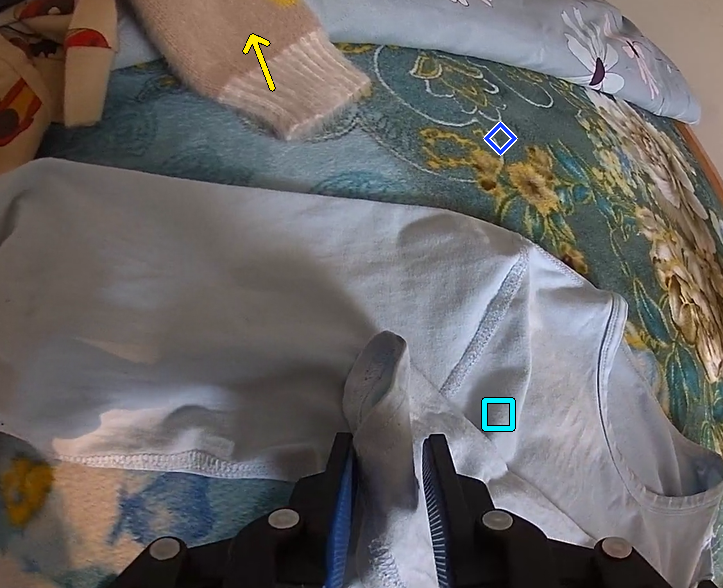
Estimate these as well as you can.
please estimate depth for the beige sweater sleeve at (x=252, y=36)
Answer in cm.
About 17.4 centimeters
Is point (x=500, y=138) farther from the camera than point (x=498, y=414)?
Yep
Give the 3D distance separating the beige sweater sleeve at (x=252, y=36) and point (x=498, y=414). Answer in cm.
About 22.5 centimeters
